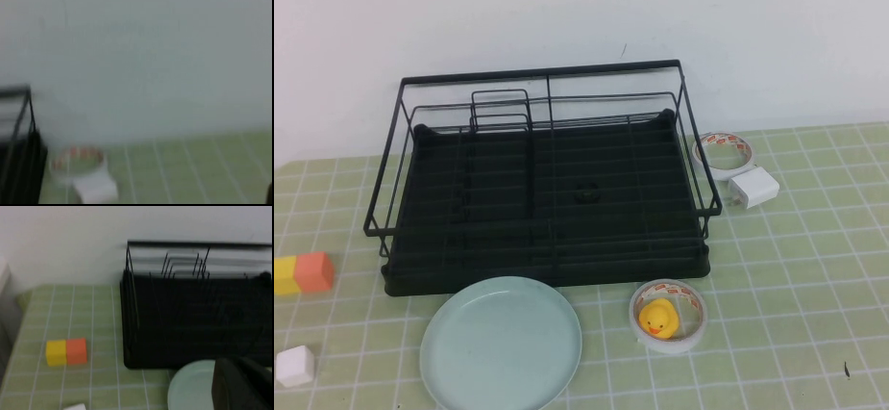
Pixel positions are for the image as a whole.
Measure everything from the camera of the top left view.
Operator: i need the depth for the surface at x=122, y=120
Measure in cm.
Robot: Approx. 73.4 cm.
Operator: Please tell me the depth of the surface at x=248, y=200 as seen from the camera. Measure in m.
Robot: Approx. 0.602 m.
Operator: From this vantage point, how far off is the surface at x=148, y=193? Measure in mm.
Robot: Approx. 627 mm.
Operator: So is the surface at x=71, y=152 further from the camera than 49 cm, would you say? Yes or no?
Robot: Yes.
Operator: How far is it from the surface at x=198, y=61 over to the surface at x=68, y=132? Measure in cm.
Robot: Approx. 24.2 cm.
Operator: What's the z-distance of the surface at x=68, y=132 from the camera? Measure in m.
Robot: Approx. 0.736 m.
